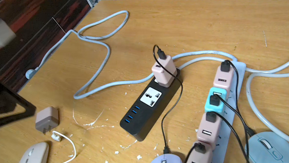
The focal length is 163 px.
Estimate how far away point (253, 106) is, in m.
0.26
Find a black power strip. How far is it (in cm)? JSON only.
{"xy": [135, 130], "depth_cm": 29.8}
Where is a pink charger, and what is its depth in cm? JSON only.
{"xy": [47, 118], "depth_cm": 37.3}
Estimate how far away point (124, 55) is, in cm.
46.1
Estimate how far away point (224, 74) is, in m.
0.26
